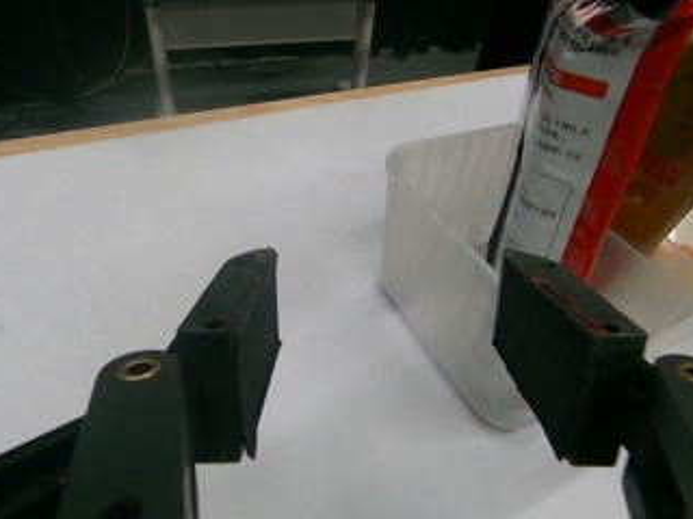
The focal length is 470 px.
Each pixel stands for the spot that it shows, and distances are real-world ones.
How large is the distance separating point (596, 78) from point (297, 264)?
214mm

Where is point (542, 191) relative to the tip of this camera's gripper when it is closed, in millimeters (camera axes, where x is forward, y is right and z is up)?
(51, 60, 31)

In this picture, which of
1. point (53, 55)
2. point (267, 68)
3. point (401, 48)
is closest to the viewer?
point (53, 55)

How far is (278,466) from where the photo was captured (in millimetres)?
220

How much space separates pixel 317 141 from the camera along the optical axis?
0.428 meters

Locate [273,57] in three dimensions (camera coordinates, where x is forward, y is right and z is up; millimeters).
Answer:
(2083, -322, 900)

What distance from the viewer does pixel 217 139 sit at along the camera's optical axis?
0.412 m

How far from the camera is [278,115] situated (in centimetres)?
45.1

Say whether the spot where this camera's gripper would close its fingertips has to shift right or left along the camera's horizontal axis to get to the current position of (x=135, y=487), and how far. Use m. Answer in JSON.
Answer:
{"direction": "left", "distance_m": 0.030}

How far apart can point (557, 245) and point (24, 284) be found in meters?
0.292

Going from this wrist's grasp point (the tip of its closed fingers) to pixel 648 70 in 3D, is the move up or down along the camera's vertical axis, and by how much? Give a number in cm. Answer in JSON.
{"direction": "up", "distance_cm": 6.1}

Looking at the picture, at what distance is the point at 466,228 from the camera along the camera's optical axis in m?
0.326

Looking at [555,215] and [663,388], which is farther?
[555,215]

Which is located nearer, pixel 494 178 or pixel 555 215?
pixel 555 215

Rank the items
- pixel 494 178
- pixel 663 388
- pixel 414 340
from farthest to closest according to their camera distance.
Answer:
1. pixel 494 178
2. pixel 414 340
3. pixel 663 388

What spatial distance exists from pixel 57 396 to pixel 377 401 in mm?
163

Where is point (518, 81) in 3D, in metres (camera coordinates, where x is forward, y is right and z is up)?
(0.579, 0.212, 0.220)

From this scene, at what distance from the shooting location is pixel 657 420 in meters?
0.064

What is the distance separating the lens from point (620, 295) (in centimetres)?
27.1

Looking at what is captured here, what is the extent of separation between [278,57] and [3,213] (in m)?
1.973

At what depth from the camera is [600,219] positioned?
0.529 ft

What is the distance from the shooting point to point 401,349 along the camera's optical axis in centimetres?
27.4

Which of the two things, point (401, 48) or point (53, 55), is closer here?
point (53, 55)

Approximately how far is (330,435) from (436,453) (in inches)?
2.10

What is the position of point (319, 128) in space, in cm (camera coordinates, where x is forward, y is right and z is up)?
(44.3, -2.5, 12.3)

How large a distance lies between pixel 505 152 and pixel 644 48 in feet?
0.559

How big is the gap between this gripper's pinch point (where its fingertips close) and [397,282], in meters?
0.166
